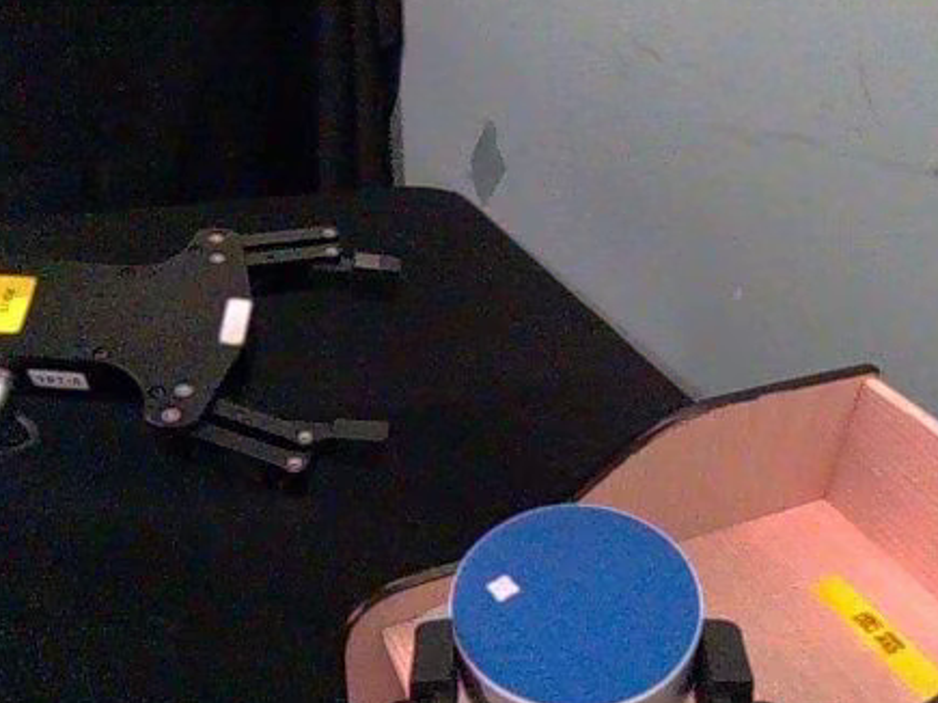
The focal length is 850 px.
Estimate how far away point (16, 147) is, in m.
0.756
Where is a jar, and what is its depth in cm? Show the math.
Location: (570, 613)
Endpoints: (485, 698), (682, 551)
Apparent size = √((682 - 485)² + (698 - 551)²) = 246 px
Real size ≈ 4.5 cm
Depth = focal length × real size / apparent size = 850 × 4.5 / 246 = 15.5 cm
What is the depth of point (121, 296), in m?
0.292
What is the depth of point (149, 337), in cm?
28.4
